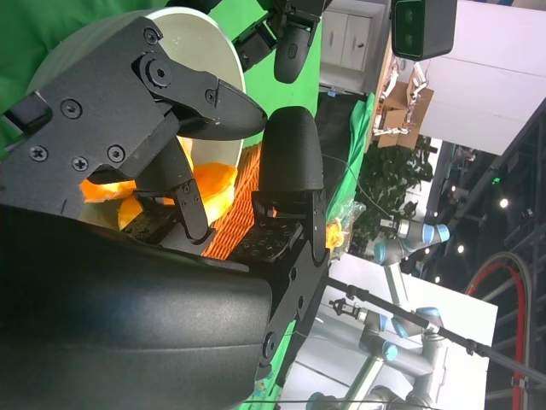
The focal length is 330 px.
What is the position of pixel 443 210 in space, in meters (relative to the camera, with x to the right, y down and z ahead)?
(2.782, 0.108, 5.523)

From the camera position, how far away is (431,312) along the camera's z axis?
171.7 cm

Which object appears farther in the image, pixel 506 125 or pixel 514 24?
pixel 506 125

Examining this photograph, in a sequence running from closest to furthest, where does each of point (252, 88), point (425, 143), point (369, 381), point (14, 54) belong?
point (14, 54), point (252, 88), point (369, 381), point (425, 143)

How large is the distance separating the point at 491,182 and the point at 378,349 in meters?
4.716

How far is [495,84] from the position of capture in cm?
221.0

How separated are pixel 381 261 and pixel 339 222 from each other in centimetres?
66.4

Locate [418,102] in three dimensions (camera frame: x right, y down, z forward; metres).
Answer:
(1.018, -0.727, 2.372)

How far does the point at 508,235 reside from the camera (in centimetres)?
435.4

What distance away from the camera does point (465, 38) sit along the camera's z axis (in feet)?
6.717

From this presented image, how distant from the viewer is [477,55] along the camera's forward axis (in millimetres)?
2097

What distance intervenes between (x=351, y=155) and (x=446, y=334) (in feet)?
2.153

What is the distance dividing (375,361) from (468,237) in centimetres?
482.9

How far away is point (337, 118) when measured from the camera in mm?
1298

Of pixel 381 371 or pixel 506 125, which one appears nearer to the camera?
pixel 381 371

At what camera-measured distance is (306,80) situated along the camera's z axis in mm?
781

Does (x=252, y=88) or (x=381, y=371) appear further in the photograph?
(x=381, y=371)

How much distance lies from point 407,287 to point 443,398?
0.593 m

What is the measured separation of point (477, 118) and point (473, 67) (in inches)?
17.76

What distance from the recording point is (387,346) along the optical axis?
1.433 m

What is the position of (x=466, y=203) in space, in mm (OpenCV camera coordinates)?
(3103, -6, 5399)

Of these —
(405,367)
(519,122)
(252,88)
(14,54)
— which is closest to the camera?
(14,54)

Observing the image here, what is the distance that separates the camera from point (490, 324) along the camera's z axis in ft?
6.312
